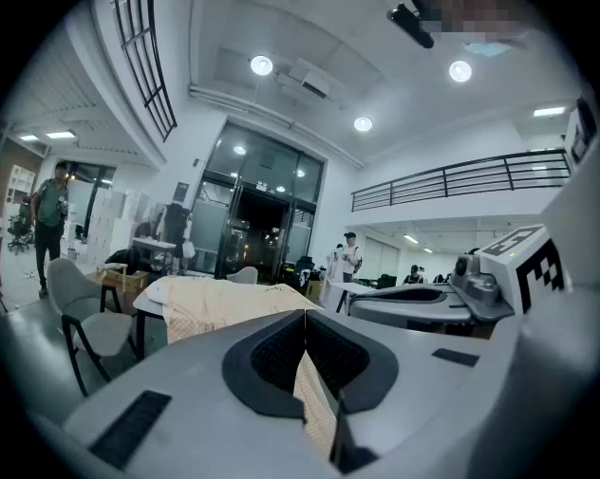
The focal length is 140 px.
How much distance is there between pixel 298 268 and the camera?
129.60 inches

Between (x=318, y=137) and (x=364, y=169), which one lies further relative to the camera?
(x=364, y=169)

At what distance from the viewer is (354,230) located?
493.3 centimetres

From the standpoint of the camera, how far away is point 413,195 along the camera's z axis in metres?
2.955

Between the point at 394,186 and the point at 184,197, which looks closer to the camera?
the point at 184,197

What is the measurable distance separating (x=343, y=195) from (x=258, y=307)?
474.0 centimetres

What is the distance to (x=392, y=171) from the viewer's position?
11.798 feet

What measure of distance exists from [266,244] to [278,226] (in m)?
0.637

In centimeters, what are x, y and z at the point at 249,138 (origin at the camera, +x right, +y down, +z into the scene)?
(-152.4, -301.4, 365.9)

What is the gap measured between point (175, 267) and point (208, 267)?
884 millimetres

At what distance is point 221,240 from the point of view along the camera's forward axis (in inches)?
117.76

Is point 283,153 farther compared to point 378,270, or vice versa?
point 378,270

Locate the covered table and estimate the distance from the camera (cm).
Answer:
(218, 302), 73.6 cm

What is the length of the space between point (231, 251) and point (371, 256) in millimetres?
5206

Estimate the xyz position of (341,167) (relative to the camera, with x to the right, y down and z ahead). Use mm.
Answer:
(1470, -2592, 4715)

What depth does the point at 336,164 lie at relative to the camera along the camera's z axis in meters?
4.625

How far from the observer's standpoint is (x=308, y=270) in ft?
9.828

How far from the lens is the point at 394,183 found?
3.502 meters
